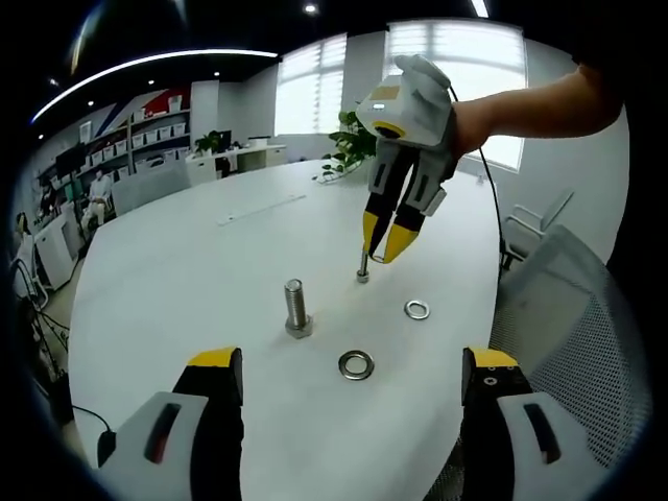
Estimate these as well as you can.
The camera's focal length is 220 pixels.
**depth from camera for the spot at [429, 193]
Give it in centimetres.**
19.1

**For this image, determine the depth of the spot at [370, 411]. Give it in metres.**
0.163

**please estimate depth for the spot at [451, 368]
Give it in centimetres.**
20.0

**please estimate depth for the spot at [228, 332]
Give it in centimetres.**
22.5

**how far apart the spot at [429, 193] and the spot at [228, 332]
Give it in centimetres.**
26.7

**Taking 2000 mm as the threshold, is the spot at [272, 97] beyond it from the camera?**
yes

